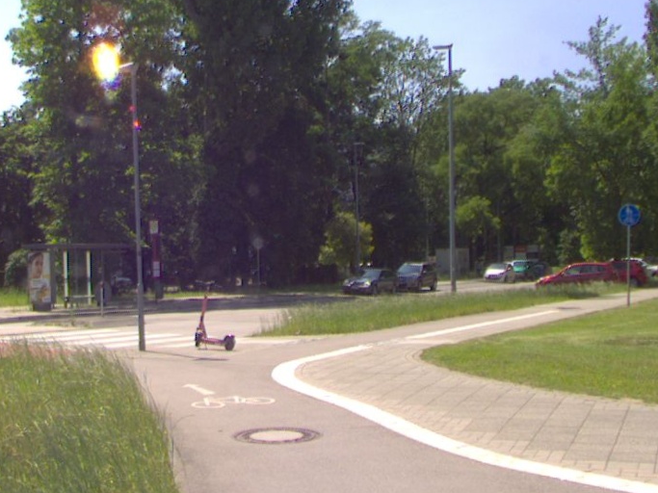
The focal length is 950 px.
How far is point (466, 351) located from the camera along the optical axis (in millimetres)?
14789

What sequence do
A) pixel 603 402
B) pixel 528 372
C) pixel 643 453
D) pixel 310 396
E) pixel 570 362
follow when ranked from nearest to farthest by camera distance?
pixel 643 453
pixel 603 402
pixel 310 396
pixel 528 372
pixel 570 362

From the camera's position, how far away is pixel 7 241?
2168 inches

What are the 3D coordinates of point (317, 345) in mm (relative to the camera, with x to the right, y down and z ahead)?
(-255, 1764, 17696)

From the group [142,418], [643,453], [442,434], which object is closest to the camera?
[142,418]

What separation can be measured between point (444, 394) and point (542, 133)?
151ft

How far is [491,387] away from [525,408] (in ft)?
4.94

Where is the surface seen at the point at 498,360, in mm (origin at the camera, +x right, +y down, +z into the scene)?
(2258, 1515, 13514)

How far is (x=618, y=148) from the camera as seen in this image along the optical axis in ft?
174

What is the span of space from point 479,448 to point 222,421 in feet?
8.26

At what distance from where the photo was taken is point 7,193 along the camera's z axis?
5286cm

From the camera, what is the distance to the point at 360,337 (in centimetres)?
1942

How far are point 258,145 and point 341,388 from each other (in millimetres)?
47793

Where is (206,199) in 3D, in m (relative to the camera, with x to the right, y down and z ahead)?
(-6.69, -2.42, 50.70)

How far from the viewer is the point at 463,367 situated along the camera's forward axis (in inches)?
497

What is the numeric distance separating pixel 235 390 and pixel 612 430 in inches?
176

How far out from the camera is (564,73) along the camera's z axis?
58.4 metres

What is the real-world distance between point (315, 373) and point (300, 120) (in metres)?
46.1

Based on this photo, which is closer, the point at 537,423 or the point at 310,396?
the point at 537,423

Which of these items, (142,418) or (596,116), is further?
(596,116)

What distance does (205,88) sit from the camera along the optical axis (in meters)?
51.6

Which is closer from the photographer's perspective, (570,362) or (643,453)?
(643,453)

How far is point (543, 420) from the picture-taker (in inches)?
341
